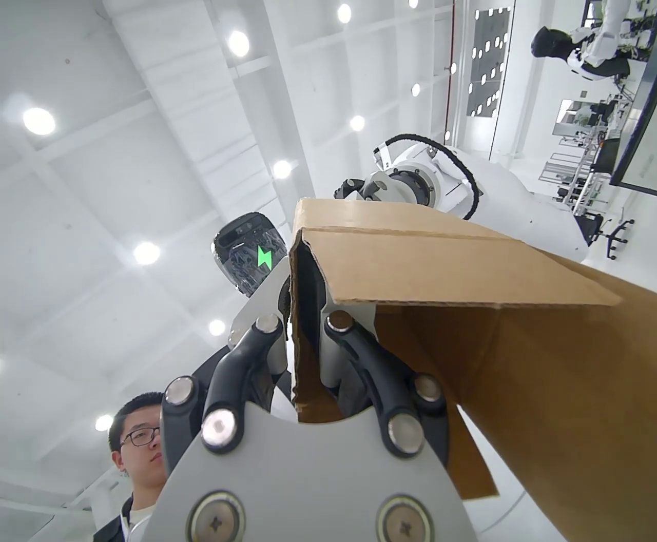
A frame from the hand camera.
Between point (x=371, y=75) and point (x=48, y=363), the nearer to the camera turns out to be point (x=48, y=363).
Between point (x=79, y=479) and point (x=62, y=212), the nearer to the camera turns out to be point (x=62, y=212).
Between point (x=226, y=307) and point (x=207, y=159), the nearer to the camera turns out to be point (x=207, y=159).
